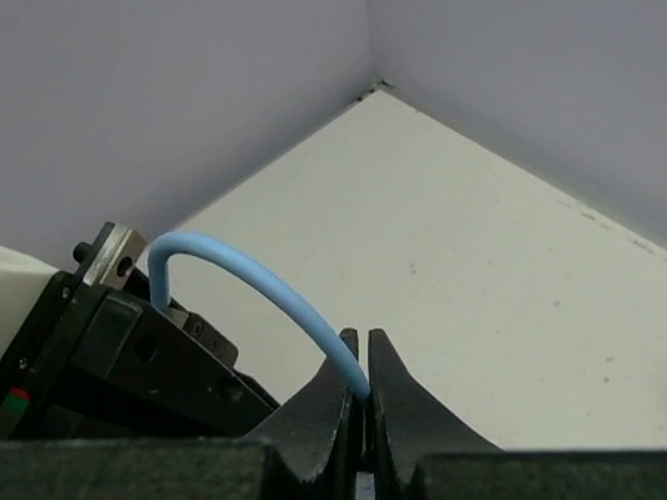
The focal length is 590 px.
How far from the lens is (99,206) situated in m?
0.82

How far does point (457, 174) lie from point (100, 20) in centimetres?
50.6

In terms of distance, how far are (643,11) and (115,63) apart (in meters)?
0.61

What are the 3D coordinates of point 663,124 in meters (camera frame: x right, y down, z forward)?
(0.388, -0.148, 0.662)

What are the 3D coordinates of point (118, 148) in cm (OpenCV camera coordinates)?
(-28.3, -13.4, 78.9)

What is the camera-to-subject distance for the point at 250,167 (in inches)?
37.30

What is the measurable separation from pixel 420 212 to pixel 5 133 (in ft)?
1.71

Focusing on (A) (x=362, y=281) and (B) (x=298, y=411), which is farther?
(A) (x=362, y=281)

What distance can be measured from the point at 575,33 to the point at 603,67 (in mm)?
54

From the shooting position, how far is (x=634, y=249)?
0.74m

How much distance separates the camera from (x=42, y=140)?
71.4 cm

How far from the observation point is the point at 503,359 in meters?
0.67

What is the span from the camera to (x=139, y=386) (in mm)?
154

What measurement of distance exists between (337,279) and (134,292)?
591 millimetres

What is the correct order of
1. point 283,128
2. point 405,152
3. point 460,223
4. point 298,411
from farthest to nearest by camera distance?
point 283,128
point 405,152
point 460,223
point 298,411

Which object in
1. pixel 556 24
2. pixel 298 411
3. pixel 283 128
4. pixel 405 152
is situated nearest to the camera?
pixel 298 411

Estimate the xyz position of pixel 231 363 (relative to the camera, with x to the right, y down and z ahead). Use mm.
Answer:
(-41, 46, 238)

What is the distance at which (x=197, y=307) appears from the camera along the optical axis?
0.77 meters

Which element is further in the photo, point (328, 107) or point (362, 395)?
point (328, 107)

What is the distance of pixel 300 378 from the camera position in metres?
0.69

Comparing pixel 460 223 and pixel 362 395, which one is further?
pixel 460 223

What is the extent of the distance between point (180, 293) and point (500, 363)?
0.42 metres

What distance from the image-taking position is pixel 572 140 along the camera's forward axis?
78.6cm
